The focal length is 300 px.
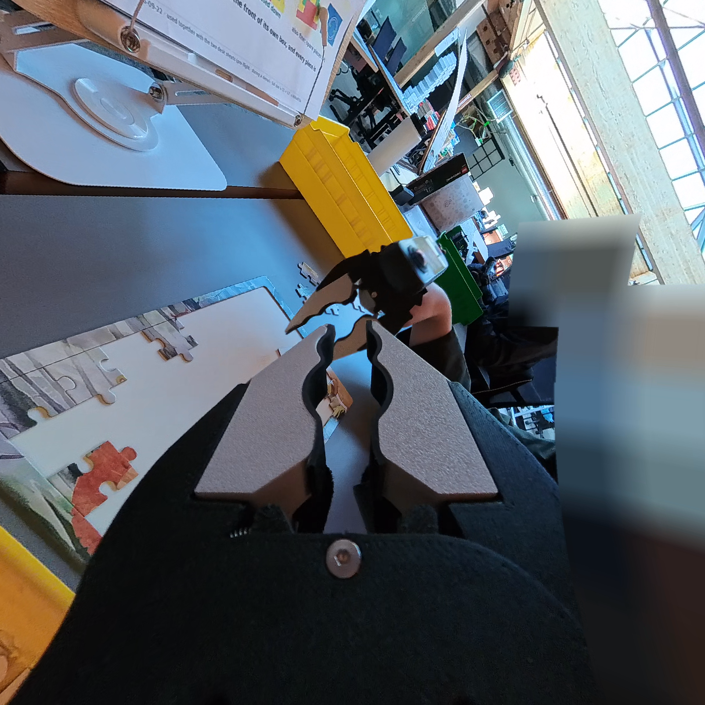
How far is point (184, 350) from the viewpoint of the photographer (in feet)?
0.891

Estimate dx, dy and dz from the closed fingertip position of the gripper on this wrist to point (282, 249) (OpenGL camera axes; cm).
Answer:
(-10.8, 14.7, -30.8)

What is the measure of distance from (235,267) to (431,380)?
340 millimetres

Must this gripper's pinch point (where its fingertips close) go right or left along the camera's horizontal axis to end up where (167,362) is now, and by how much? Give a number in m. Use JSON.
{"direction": "left", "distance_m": 0.160}

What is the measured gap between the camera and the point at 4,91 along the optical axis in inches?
9.50

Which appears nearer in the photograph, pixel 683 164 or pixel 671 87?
pixel 671 87

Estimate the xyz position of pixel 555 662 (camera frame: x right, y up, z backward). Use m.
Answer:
(0.027, -0.042, -0.040)

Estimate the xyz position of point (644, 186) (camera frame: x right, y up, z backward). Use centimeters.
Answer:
(476.5, 270.7, -481.9)

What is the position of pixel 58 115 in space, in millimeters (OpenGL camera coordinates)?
(-266, 215, -268)

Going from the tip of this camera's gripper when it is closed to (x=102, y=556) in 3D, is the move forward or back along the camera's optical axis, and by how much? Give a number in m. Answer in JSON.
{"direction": "back", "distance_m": 0.098}

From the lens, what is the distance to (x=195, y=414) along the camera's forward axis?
0.256 metres

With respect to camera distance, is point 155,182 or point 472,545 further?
point 155,182

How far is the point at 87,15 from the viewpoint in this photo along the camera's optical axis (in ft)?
0.545

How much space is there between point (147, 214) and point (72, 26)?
0.491 feet

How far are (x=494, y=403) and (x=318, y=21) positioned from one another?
55.06 inches

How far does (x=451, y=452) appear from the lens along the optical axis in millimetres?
72

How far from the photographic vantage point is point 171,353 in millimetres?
262

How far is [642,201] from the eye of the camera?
490.0 cm

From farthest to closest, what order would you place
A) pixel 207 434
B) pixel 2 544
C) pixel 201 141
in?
1. pixel 201 141
2. pixel 2 544
3. pixel 207 434

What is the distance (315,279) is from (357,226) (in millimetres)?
165

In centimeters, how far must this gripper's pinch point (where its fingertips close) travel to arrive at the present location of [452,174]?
131.4

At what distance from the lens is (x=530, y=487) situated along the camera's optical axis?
65mm

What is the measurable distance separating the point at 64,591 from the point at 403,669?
137mm

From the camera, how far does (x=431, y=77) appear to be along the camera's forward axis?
14.872ft

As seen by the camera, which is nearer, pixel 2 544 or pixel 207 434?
pixel 207 434

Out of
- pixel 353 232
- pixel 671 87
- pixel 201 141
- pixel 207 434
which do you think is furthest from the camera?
pixel 671 87

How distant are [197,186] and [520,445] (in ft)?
1.447
